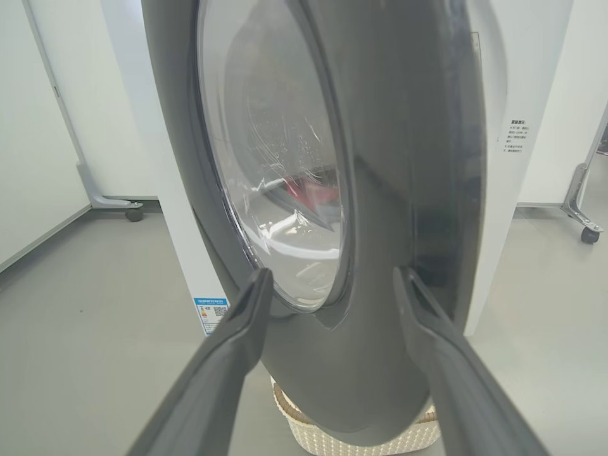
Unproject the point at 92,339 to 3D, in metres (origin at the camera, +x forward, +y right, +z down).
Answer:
(0.737, -0.488, 0.258)

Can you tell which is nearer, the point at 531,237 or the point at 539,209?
the point at 531,237

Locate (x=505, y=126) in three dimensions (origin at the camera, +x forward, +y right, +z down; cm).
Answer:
(42.0, 28.4, -14.3)

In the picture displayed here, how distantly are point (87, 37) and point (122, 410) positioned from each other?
1.04 metres

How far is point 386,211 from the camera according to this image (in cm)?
11.7

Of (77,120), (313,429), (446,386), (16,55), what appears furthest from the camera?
(77,120)

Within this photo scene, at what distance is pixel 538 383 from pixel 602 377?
5.70 inches

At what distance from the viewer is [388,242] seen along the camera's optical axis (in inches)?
4.79

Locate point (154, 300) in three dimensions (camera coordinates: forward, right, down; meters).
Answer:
(0.845, -0.391, 0.193)

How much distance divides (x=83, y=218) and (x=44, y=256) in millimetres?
285

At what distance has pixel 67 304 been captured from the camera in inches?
33.69

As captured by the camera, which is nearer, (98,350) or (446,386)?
(446,386)

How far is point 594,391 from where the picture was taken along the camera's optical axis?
0.53 meters

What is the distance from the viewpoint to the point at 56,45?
0.99 m

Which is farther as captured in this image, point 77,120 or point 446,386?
point 77,120

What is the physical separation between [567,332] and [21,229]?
59.92 inches

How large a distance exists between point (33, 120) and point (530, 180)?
1.65m

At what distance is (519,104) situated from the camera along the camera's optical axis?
0.40m

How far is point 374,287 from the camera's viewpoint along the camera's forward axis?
139 mm

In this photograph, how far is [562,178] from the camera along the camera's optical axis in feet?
3.41

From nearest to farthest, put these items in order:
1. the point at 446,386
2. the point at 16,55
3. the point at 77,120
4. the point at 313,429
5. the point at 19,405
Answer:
the point at 446,386 < the point at 313,429 < the point at 19,405 < the point at 16,55 < the point at 77,120

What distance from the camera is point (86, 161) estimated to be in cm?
119.4

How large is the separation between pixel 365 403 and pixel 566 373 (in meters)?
0.66
